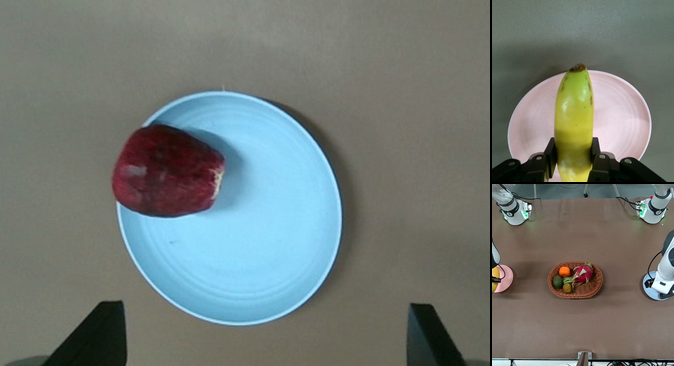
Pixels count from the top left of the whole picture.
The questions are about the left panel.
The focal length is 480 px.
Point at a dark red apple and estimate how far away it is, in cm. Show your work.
Position in the image: (170, 173)
Edges: (118, 157), (218, 191)
Apparent size = sqrt((218 - 118)^2 + (191 - 157)^2) = 106 px
True size ≈ 8.1 cm
Distance from the camera = focal length * true size / apparent size = 480 * 8.1 / 106 = 36.7 cm
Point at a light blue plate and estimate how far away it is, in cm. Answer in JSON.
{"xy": [293, 270], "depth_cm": 40.3}
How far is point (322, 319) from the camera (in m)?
0.417
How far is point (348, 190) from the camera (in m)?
0.394
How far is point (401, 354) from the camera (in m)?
0.404
